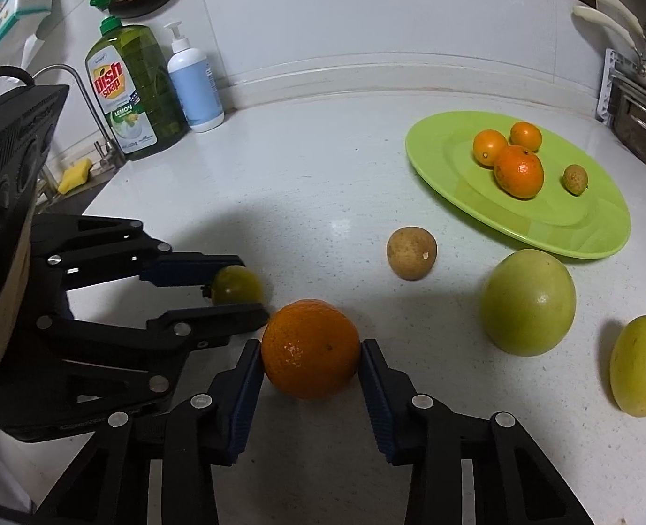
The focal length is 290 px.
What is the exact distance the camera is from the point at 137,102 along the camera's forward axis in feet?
0.98

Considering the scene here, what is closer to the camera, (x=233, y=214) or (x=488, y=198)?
(x=488, y=198)

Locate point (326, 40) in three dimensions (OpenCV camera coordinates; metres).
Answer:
(0.009, -0.340, 0.346)

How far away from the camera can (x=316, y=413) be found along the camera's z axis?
0.378ft

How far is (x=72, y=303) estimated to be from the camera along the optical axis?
0.18m

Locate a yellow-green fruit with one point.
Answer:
(645,371)

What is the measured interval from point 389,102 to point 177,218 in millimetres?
309

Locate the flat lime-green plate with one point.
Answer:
(589, 232)

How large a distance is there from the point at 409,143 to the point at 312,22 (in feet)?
0.97

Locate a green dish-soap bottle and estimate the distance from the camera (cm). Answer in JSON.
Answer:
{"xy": [133, 92], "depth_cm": 28.7}

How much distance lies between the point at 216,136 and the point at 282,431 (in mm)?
373

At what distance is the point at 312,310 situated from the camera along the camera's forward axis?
0.363 feet

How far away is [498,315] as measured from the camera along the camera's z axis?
0.352ft

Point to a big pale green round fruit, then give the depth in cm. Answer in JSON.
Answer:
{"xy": [528, 303], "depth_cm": 9.5}

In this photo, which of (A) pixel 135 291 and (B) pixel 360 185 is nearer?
(A) pixel 135 291

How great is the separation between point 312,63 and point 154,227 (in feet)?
1.14

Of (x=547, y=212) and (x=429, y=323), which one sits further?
(x=547, y=212)

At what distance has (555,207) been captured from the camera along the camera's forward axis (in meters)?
0.17

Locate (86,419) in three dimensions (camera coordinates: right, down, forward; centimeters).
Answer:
(-7.7, 5.1, 6.0)

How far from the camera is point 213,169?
11.11 inches

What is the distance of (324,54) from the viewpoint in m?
0.36
